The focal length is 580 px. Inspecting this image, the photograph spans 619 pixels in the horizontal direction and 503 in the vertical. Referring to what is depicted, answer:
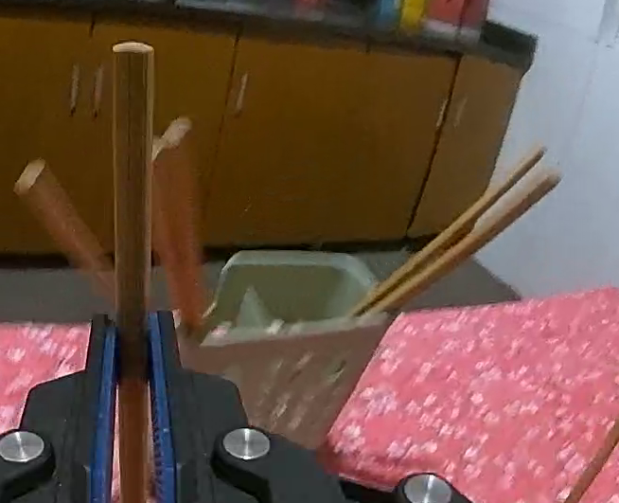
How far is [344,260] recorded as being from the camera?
1.203 ft

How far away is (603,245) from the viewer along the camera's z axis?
1.821 m

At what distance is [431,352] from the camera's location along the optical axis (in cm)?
56.4

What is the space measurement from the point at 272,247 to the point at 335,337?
59.96 inches

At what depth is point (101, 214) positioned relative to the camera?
146.6 centimetres

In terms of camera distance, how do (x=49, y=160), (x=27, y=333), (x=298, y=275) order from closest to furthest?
(x=298, y=275) → (x=27, y=333) → (x=49, y=160)

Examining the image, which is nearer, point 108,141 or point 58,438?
point 58,438

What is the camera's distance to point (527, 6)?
6.395 ft

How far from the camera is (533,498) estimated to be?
0.423 m

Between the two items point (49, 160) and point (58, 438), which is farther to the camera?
point (49, 160)

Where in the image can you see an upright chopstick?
(132, 214)

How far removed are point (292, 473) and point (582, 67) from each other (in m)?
2.078

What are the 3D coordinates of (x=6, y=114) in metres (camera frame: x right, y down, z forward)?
(-0.693, -0.316, 1.192)

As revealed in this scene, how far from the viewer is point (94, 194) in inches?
56.04

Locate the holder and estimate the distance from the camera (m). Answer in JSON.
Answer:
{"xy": [282, 361], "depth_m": 0.304}

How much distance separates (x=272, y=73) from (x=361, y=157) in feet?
1.432

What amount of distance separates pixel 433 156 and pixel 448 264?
1722 millimetres

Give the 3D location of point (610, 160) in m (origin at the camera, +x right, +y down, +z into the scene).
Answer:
(1.033, -0.258, 1.766)

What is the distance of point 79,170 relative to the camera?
53.74 inches
